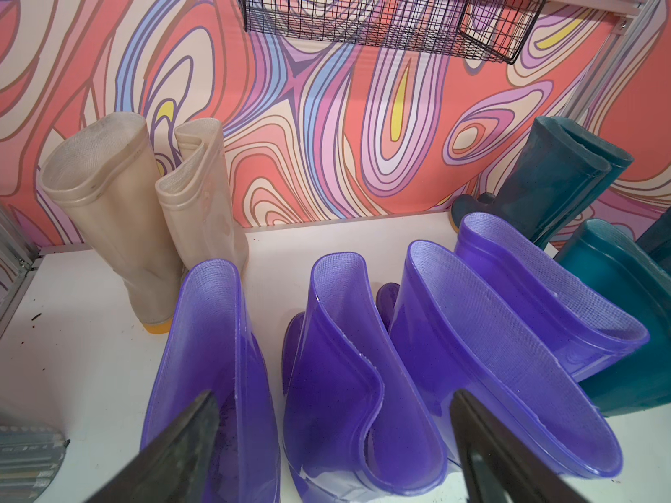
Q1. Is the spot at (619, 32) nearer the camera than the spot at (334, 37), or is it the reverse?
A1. the spot at (334, 37)

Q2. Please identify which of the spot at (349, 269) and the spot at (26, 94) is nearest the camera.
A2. the spot at (349, 269)

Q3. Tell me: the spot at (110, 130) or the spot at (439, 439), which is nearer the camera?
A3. the spot at (439, 439)

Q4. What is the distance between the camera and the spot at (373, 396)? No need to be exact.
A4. 17 centimetres

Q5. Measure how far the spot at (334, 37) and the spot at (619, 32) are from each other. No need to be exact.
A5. 62 centimetres

